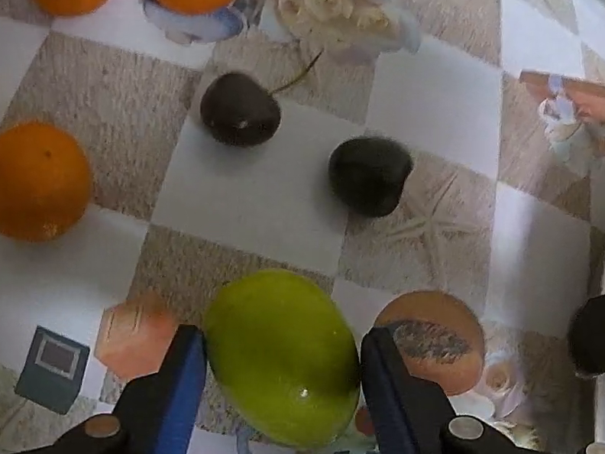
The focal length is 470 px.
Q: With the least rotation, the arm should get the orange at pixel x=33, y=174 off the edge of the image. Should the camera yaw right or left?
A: Right.
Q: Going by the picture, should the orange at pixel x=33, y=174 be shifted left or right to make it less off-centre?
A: Right.
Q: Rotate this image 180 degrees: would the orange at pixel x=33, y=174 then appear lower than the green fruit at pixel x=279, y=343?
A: Yes.
